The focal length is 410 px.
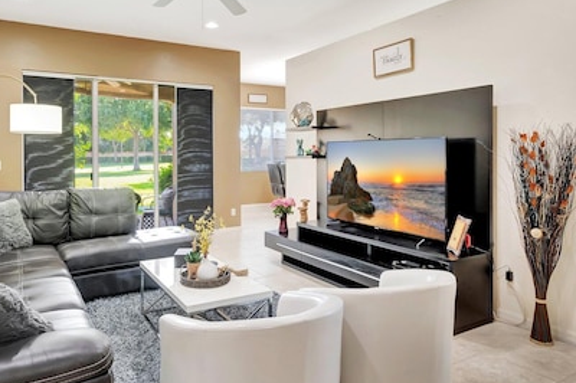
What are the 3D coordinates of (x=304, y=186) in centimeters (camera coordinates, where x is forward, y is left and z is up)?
(558, -20, 9)

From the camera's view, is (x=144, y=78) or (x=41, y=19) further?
(x=144, y=78)

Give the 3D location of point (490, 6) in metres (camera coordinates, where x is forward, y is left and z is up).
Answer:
(3.36, -1.64, 1.52)

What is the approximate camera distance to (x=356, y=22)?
4.83 m

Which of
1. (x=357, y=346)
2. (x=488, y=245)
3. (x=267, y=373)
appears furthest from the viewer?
(x=488, y=245)

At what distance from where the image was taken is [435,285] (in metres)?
1.87

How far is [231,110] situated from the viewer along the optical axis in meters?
6.42

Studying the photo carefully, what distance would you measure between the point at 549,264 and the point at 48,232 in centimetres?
414

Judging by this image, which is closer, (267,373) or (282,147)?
(267,373)

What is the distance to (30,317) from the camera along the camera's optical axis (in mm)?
1597

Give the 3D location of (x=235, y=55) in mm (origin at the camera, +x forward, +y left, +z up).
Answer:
(6346, 858, 2206)

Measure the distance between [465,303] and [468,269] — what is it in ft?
0.79

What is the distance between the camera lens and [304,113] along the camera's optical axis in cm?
513

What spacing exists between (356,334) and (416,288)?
323 mm

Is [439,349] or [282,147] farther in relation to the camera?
[282,147]

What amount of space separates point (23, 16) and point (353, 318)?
197 inches

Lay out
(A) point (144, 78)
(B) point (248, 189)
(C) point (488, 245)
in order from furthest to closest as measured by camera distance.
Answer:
1. (B) point (248, 189)
2. (A) point (144, 78)
3. (C) point (488, 245)

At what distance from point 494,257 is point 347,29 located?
3.20 meters

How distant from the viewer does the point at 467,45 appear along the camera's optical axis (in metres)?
3.54

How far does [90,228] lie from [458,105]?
11.9 feet

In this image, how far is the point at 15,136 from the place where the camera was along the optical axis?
4.74 m

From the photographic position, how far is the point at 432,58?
383 cm

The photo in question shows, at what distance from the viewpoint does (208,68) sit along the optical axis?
20.1ft
